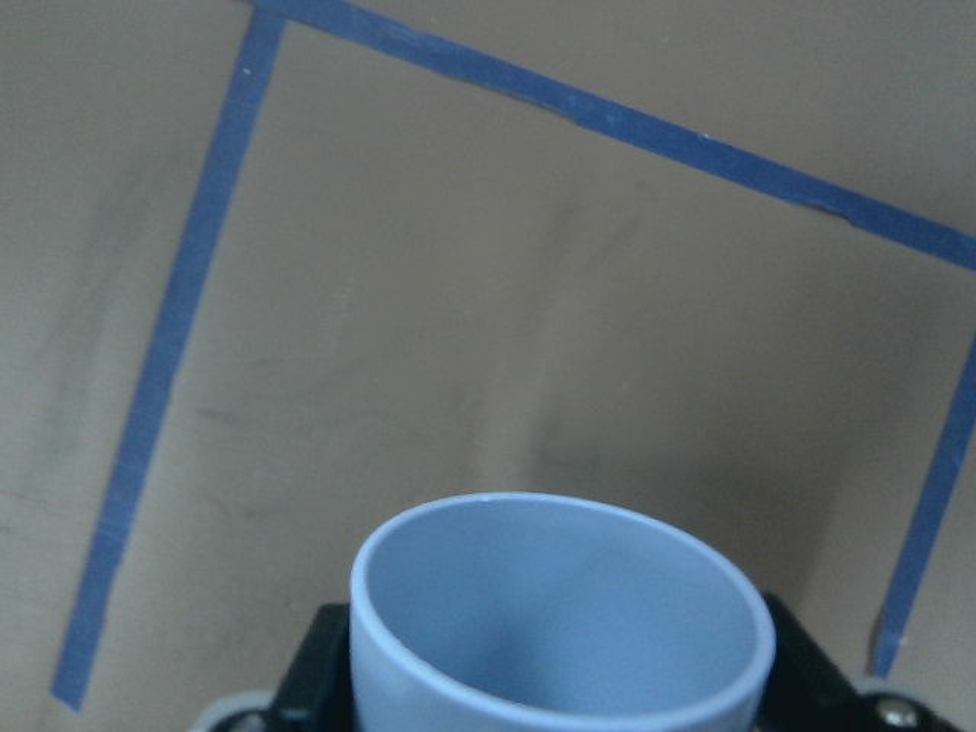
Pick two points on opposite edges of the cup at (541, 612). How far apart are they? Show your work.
Actual span: about 8.0 cm
Opposite edges: (351, 612), (767, 612)
Apparent span = 767 - 351 = 416 px
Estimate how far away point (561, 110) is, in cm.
20.6
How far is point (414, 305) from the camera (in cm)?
20.8
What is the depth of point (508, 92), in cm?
20.5
